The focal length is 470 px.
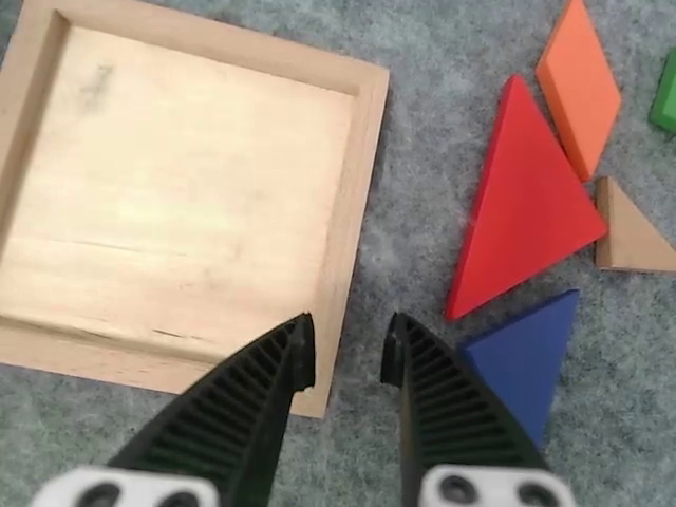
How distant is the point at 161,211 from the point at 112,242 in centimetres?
1.8

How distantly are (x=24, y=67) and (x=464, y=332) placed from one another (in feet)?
0.564

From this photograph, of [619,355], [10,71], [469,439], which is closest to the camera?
[469,439]

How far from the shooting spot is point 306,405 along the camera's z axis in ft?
0.509

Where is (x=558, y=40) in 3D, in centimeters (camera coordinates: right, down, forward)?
(8.0, -8.2, 18.4)

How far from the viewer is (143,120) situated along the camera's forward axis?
0.536ft

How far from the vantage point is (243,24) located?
0.175 m

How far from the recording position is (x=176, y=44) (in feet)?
0.544

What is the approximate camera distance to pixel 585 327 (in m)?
0.178

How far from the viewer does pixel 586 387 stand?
17.5 centimetres

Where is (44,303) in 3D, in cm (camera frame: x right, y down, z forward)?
(-9.6, 1.6, 15.1)

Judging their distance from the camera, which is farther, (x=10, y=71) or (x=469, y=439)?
(x=10, y=71)

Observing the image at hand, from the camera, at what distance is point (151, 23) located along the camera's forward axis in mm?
162

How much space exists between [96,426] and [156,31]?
13.1 centimetres

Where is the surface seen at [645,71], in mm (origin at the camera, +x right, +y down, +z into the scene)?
(124, -76, 199)

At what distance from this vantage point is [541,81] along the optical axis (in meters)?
0.188

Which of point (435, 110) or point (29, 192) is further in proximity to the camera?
point (435, 110)

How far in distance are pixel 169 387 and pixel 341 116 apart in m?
0.109

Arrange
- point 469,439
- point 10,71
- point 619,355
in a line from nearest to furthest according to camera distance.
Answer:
point 469,439, point 10,71, point 619,355

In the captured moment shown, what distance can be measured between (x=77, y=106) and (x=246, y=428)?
0.431 ft

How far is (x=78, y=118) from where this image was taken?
0.160 meters

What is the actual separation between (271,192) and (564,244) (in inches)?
4.19

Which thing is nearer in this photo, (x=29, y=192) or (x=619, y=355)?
(x=29, y=192)
